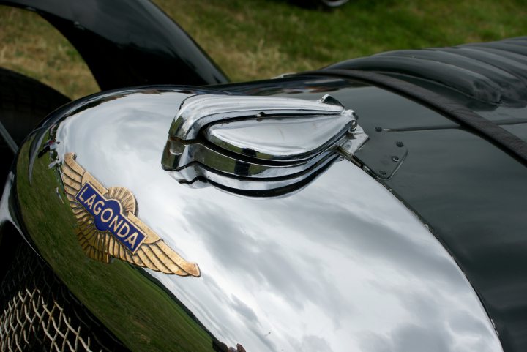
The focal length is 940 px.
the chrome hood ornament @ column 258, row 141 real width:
3 in
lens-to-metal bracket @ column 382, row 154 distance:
29 in
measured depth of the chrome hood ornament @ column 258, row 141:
28 in
